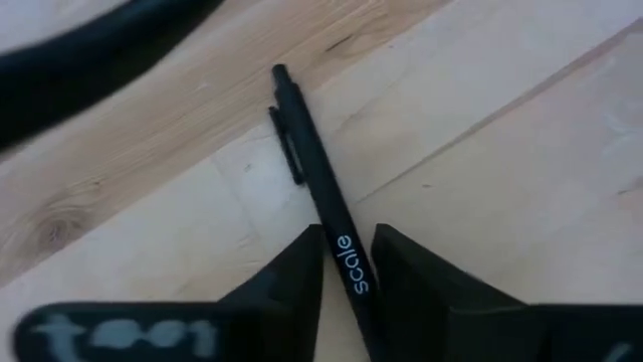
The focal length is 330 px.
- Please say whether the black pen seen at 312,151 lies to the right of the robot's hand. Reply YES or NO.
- NO
